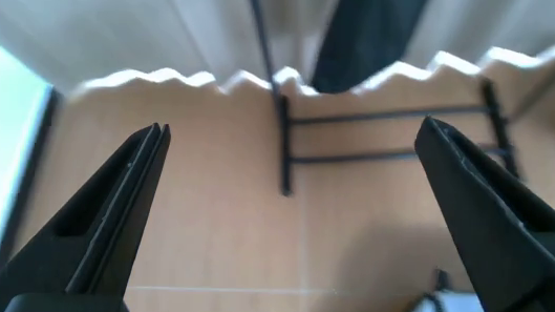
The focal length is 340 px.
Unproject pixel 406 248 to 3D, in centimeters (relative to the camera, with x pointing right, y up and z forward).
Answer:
(40.9, -29.4, 110.6)

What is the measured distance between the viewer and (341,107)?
129.1 cm

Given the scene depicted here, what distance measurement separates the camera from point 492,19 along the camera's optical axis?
1046 millimetres

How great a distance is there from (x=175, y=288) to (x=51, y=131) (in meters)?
0.903

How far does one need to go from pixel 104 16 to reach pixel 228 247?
858 millimetres

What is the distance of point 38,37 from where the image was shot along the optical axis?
113.3cm

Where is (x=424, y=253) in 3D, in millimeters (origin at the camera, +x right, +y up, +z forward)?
(460, -306, 1092)

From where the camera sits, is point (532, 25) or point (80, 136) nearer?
point (532, 25)

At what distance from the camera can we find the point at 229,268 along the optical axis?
1.164m

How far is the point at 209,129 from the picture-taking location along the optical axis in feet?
4.460

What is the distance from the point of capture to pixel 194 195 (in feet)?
4.172

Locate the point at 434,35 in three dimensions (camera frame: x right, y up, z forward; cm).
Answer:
(50.8, 39.1, 110.9)

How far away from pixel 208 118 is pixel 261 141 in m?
0.253

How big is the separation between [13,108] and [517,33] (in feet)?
6.048

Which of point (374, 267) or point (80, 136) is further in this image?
point (80, 136)

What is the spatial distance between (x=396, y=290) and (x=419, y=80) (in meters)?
0.748

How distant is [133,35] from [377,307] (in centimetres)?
118.8

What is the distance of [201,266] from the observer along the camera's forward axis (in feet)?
3.873

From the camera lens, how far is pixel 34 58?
1248 mm

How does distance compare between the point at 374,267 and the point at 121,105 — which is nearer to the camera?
the point at 374,267

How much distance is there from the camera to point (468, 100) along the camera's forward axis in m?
1.229
